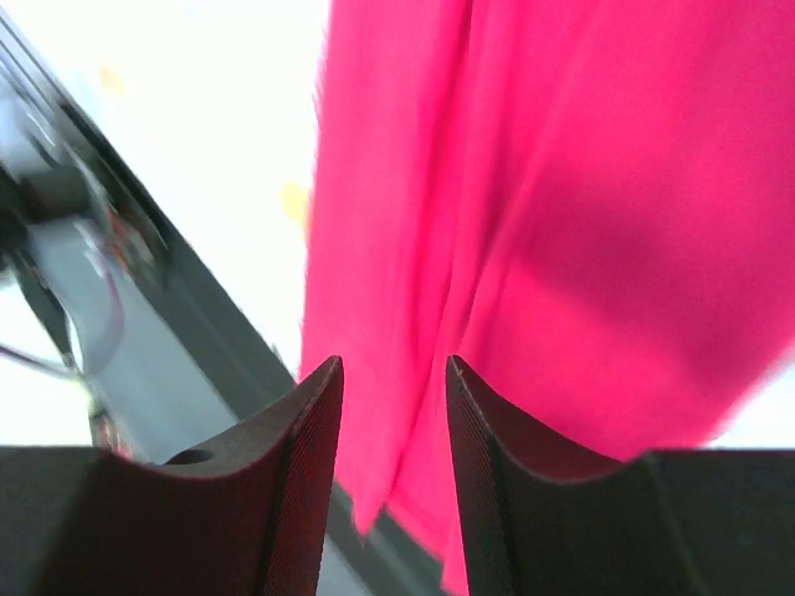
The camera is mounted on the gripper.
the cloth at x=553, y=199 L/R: Right.
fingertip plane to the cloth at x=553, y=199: 0.059 m.
